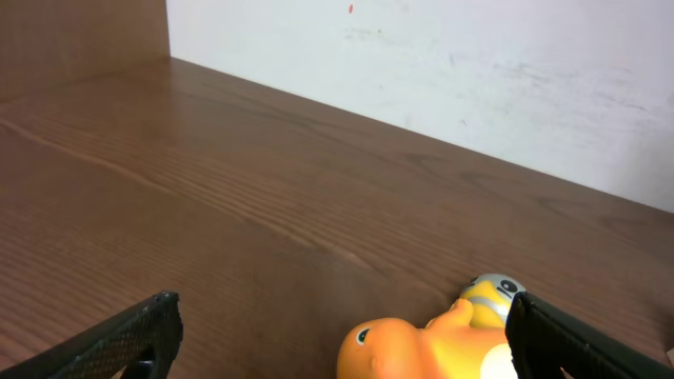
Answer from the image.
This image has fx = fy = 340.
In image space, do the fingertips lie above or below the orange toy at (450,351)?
above
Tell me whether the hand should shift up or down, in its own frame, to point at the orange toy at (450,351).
down
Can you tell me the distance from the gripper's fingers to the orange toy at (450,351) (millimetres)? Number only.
148
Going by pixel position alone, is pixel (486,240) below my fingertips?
no
